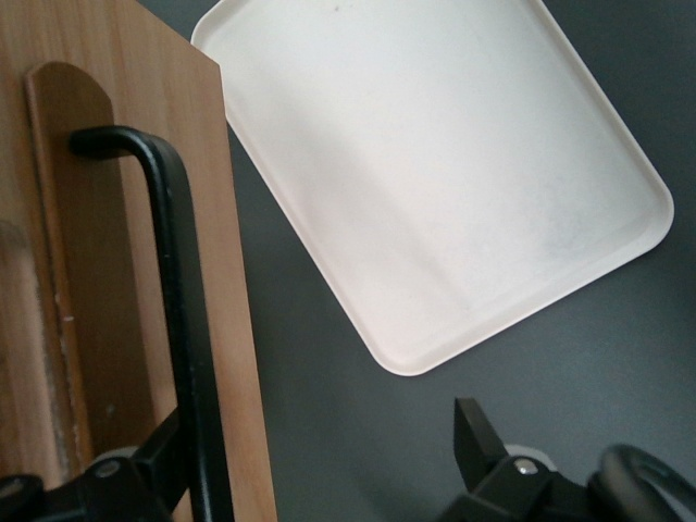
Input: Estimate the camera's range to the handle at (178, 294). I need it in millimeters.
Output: 123 mm
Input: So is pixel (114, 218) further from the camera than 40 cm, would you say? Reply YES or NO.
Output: NO
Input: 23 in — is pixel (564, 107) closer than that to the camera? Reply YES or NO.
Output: YES
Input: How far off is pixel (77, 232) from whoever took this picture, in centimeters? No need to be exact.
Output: 13 cm
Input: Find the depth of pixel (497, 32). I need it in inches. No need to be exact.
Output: 13 in
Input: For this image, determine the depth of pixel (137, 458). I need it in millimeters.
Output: 107 mm
